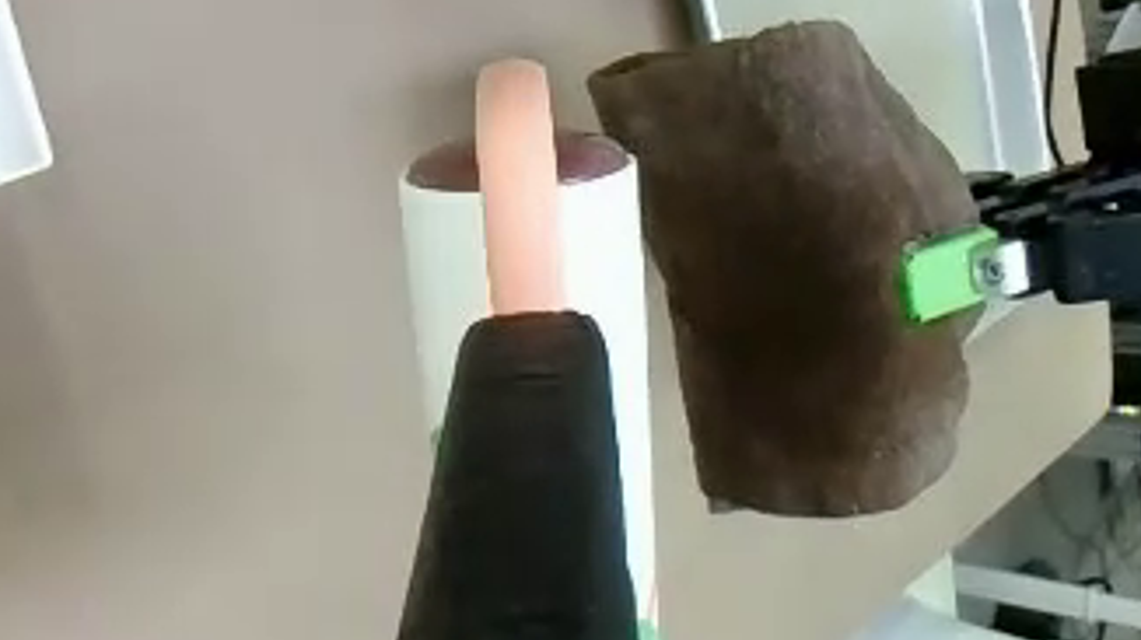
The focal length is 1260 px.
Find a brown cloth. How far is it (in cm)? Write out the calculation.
Position in the image: (796, 173)
Opposite edges: (752, 38), (884, 509)
Span in the image = √((884 - 752)² + (509 - 38)²) = 489 px
Physical span ≈ 15.5 cm
Distance from the camera = focal length · physical span / span in the image = 1260 · 15.5 / 489 = 39.9 cm
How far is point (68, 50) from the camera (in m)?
0.358
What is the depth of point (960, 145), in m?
0.725
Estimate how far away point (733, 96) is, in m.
0.360
